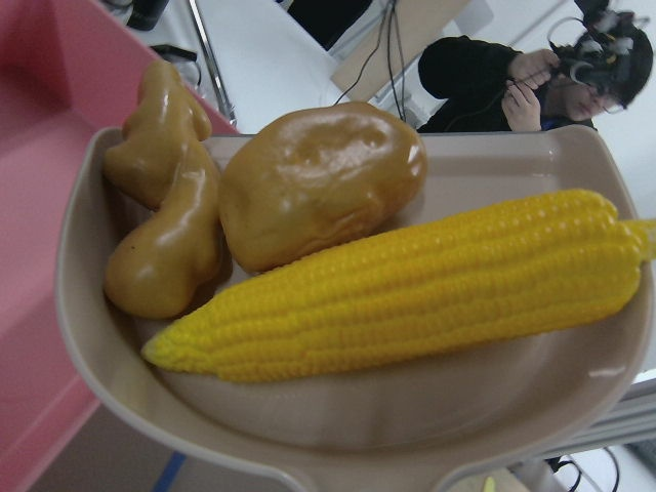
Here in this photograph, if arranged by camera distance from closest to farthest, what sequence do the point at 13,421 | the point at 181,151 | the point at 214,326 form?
the point at 214,326
the point at 181,151
the point at 13,421

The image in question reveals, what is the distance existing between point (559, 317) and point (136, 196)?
6.75 inches

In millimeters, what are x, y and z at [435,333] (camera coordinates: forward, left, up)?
(159, -35, -28)

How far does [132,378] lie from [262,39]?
0.813 m

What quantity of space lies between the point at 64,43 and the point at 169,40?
286mm

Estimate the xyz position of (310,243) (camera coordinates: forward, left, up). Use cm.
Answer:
(18.3, 0.7, 0.2)

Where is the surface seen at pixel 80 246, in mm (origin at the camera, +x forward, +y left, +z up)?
(186, 97, 1)

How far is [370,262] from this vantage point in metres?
0.164

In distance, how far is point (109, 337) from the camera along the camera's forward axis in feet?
0.577

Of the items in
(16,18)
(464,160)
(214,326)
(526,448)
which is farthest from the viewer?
(16,18)

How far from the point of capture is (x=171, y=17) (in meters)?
0.695

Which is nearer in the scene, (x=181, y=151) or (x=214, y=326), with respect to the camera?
(x=214, y=326)

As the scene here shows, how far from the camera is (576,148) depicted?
21.8cm

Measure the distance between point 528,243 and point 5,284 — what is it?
341 millimetres

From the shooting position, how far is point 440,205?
21.8 cm

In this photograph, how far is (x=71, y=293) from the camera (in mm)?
172

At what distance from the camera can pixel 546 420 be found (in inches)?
6.36

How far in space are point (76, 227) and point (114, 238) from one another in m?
0.019

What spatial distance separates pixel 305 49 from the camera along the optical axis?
0.953m

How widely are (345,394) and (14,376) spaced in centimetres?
24.7

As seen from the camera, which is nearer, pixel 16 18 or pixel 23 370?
pixel 23 370

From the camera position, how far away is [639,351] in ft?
0.522

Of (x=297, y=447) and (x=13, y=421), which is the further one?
(x=13, y=421)
